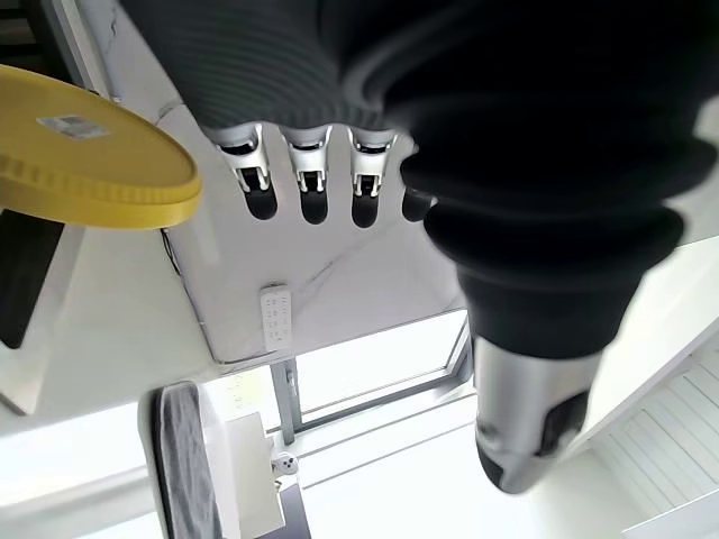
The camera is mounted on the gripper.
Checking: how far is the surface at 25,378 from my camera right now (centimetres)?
That's 18.6 cm.

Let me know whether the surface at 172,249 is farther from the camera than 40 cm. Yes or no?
Yes

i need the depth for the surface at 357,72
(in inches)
2.5 in, roughly.

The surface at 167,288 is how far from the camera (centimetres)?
Its depth is about 60.5 cm.

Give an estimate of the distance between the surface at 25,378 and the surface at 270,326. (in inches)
Close to 29.0 in.

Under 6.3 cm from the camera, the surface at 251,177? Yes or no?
No

